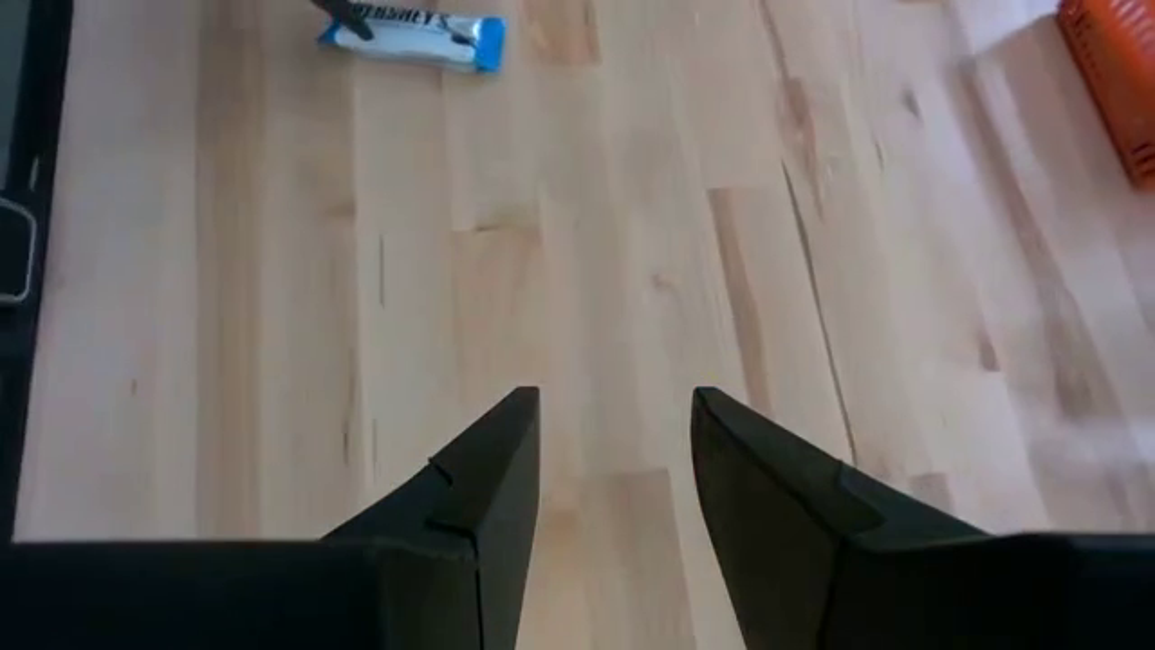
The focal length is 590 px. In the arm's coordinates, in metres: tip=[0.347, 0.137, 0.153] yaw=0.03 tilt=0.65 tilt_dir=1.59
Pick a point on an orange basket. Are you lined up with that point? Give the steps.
Orange basket: at (1112, 53)
Where the gripper would land if lowered vertically: (596, 465)
Gap right in the image ≈ 0.284 m
Gap up in the image ≈ 0.219 m
Image right, in the arm's axes = (cos(yaw), sin(yaw)) = (cos(0.03), sin(0.03)) = (1.000, 0.030)
Image up, in the arm's axes = (-sin(yaw), cos(yaw)) = (-0.030, 1.000)
Move = gap right · image right + gap up · image up = 0.284 · (1.000, 0.030) + 0.219 · (-0.030, 1.000) = (0.277, 0.228) m
Target = tip + move = (0.347, 0.137) + (0.277, 0.228) = (0.624, 0.365) m
Distance to move = √(0.277² + 0.228²) = 0.359 m
Lined up (within 0.02 m)? 0.359 ≥ 0.02, so no
